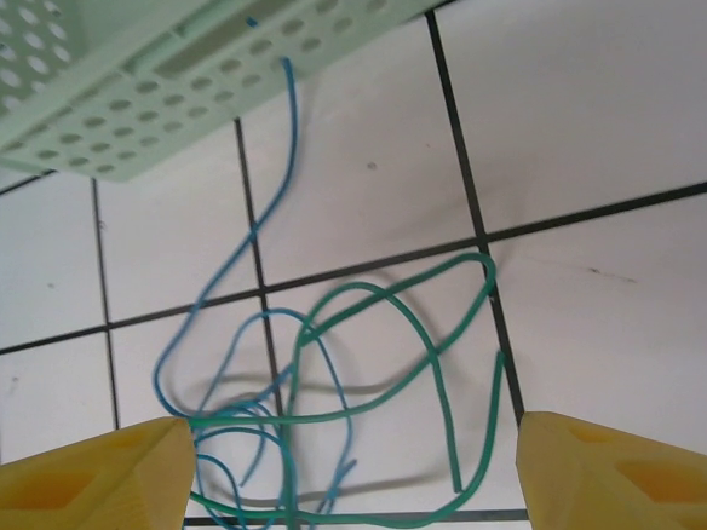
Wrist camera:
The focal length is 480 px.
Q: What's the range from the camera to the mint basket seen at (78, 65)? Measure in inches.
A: 6.1 inches.
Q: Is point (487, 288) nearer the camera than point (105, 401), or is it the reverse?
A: Point (487, 288).
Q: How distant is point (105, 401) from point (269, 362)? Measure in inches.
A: 4.1 inches.
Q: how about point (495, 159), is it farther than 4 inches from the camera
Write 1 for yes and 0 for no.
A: 1
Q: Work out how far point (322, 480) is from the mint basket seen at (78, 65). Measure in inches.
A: 7.1 inches.
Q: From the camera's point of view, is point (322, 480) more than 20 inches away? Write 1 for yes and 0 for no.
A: 0
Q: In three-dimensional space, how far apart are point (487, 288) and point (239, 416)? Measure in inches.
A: 4.9 inches.
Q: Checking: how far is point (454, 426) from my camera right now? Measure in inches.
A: 7.2 inches.
